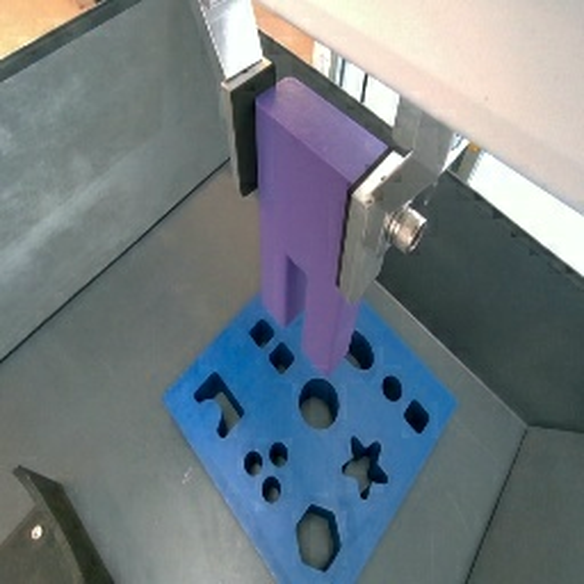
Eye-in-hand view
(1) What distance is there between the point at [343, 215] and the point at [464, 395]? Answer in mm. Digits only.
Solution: 394
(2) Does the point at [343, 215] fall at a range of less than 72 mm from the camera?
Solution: no
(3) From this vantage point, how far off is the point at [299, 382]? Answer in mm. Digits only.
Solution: 391
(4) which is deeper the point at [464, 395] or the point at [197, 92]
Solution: point at [197, 92]
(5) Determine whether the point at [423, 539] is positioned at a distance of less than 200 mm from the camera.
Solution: no
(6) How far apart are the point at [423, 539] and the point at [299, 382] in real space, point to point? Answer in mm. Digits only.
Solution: 182
